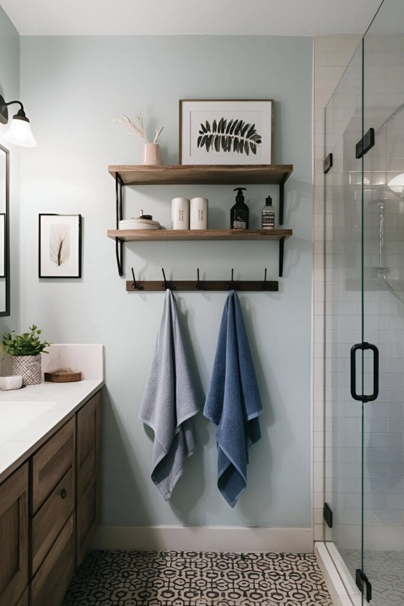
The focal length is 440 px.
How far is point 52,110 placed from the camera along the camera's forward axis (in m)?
2.15

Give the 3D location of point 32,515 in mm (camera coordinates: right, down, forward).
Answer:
(-493, 620, 1283)

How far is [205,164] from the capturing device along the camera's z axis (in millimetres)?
2113

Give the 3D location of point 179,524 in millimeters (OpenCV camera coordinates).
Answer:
(-111, 1096, 2178)

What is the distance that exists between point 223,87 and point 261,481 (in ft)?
6.37

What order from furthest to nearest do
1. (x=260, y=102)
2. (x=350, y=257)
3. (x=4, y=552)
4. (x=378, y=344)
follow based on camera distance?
(x=260, y=102)
(x=350, y=257)
(x=378, y=344)
(x=4, y=552)

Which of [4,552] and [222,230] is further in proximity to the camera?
[222,230]

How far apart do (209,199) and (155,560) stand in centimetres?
175

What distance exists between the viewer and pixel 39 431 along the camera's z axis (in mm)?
1343

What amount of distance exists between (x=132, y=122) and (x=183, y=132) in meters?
0.25

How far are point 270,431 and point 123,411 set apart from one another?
73 cm

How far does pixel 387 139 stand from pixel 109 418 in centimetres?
171

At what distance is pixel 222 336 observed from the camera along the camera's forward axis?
210 centimetres

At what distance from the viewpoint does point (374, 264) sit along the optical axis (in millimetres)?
1468

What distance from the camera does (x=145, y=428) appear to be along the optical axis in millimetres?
2184

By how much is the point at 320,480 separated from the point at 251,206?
139 cm

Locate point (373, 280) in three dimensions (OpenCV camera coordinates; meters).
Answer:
(0.57, -0.08, 1.47)

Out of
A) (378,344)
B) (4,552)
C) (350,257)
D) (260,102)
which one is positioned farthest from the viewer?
(260,102)

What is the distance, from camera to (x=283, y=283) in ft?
7.12

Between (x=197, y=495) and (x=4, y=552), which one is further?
(x=197, y=495)

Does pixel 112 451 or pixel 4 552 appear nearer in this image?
pixel 4 552

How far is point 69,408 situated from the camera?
1.63 meters

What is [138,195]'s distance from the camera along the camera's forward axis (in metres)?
2.17
